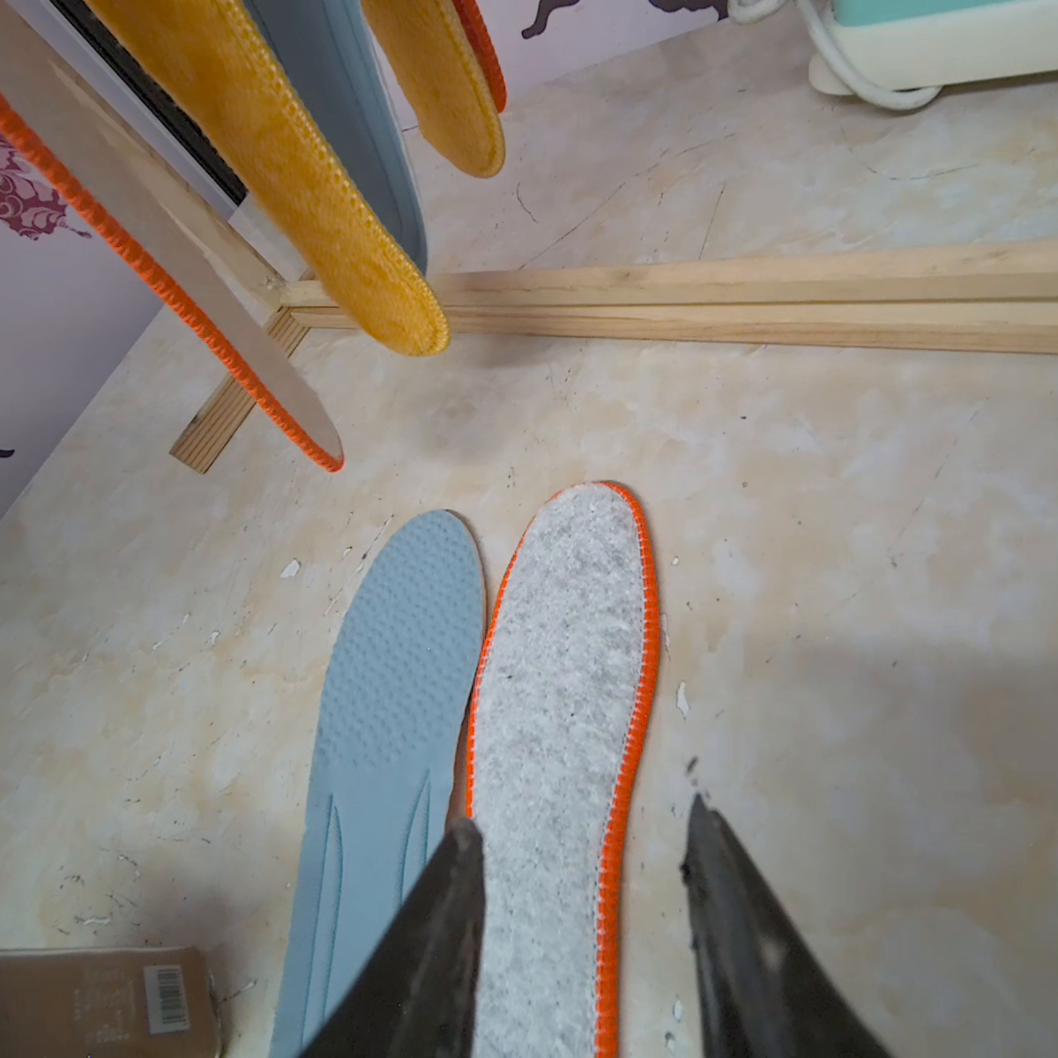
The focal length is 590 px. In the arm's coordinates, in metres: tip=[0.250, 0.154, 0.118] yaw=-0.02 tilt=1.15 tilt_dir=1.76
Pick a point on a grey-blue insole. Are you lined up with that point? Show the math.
Grey-blue insole: at (406, 648)
Where the gripper would land if lowered vertically: (732, 908)
Error right in the picture: about -0.132 m
Error up in the picture: about 0.094 m
Picture right, in the arm's axes = (cos(yaw), sin(yaw)) = (cos(-0.02), sin(-0.02)) = (1.000, -0.020)
Picture up, in the arm's axes = (-sin(yaw), cos(yaw)) = (0.020, 1.000)
Move = error right * picture right + error up * picture up = -0.132 * (1.000, -0.020) + 0.094 * (0.020, 1.000) = (-0.130, 0.097) m
New position = tip + move = (0.250, 0.154) + (-0.130, 0.097) = (0.120, 0.251) m
Distance to move = sqrt((-0.130)^2 + 0.097^2) = 0.162 m
Lined up (within 0.02 m)? 0.162 >= 0.02, so no
